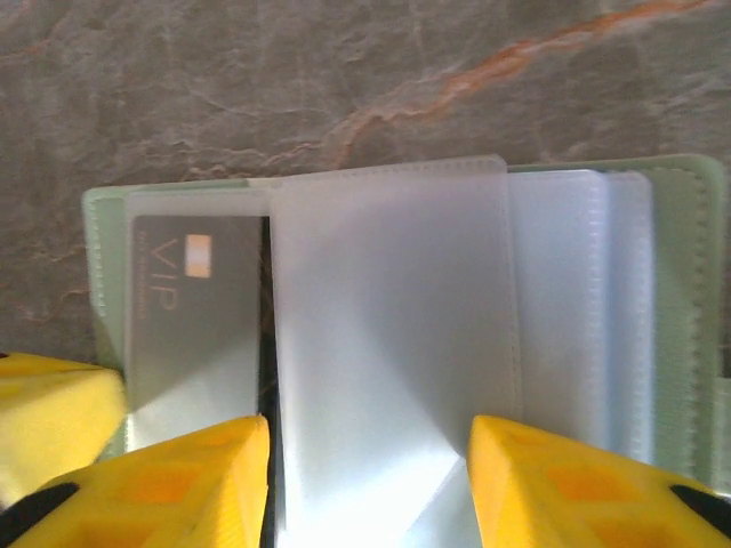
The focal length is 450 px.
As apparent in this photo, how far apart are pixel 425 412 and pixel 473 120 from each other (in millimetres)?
65

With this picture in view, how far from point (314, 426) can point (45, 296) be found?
0.390ft

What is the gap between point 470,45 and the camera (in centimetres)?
10.0

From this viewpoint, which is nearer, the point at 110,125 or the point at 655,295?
the point at 655,295

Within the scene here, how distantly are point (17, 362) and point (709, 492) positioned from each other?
169 millimetres

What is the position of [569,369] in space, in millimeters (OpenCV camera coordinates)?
(39, 19, 87)

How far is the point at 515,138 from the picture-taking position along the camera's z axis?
96 mm

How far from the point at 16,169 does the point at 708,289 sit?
0.213 metres

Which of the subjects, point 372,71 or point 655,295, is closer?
point 655,295

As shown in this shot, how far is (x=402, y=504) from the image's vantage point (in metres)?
0.098

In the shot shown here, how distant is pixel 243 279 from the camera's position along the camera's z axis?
109 millimetres

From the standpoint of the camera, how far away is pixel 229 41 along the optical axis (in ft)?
0.413

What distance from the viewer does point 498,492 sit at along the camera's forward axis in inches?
2.96

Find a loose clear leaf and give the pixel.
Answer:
(388,297)

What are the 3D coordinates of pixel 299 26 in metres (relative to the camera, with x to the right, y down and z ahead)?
(-0.019, -0.064, 0.117)

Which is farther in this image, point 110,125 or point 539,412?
point 110,125

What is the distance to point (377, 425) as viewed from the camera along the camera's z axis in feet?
0.320

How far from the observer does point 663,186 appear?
86 mm
